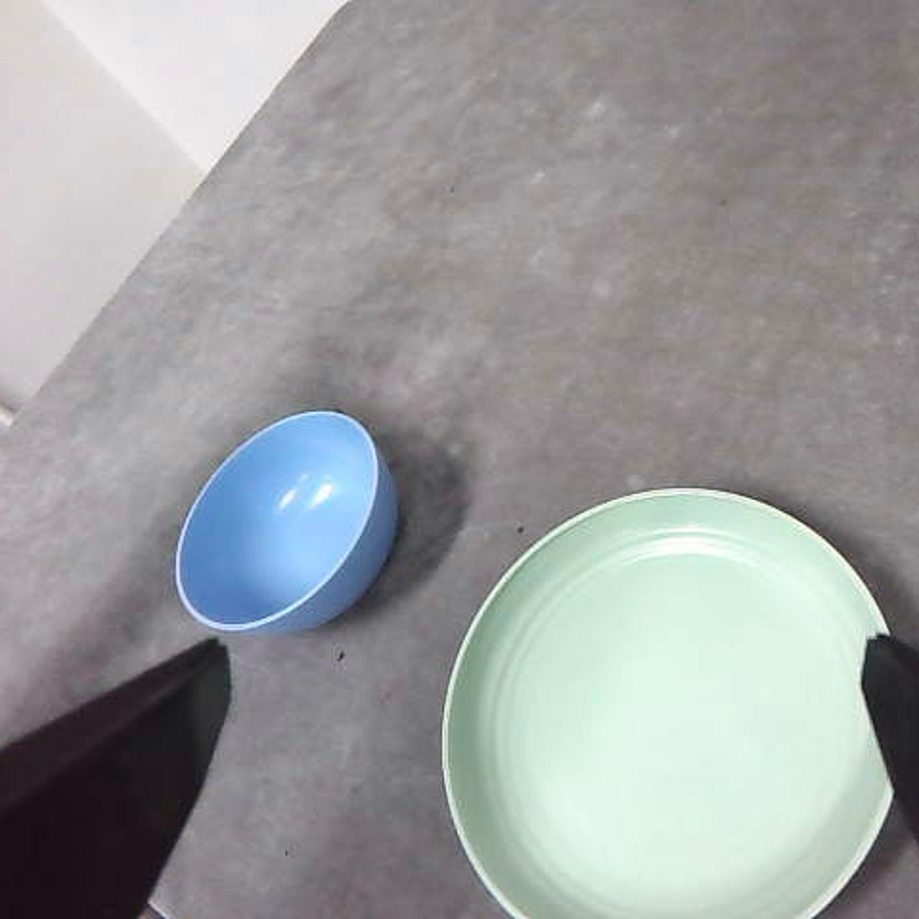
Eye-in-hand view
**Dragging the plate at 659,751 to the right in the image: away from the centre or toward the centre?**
away from the centre

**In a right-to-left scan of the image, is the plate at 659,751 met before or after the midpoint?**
before

